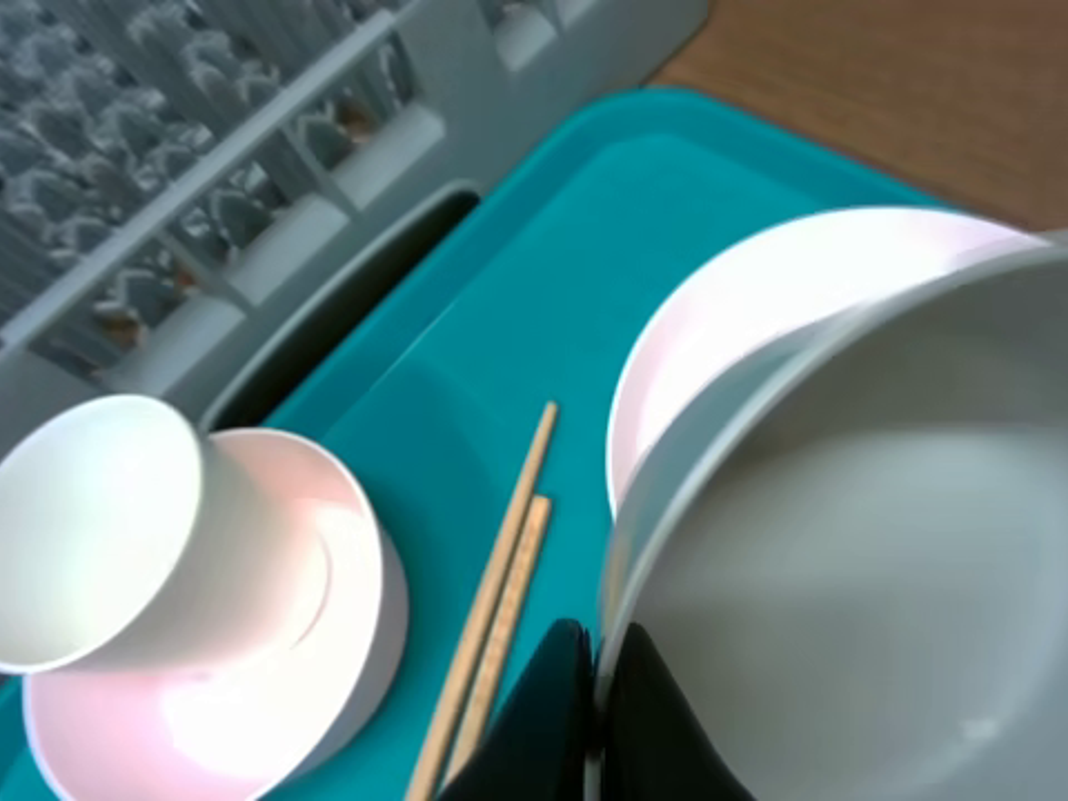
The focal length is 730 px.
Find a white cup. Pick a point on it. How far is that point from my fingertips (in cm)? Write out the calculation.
Where the fingertips would meet: at (593, 663), depth ≈ 9.5 cm
White cup: at (134, 564), depth ≈ 19.1 cm
Forward = object depth − fingertip depth = 19.1 − 9.5 = 9.6 cm
Right of the fingertips ≈ -12.3 cm
Down from the fingertips ≈ 1.0 cm
Distance = √(forward² + right² + down²) = √(9.6² + (-12.3)² + 1.0²) = 15.6 cm
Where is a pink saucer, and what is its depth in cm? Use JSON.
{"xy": [208, 735], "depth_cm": 23.9}
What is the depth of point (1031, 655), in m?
0.11
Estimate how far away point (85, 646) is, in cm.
17.7
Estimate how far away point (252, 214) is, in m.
0.25
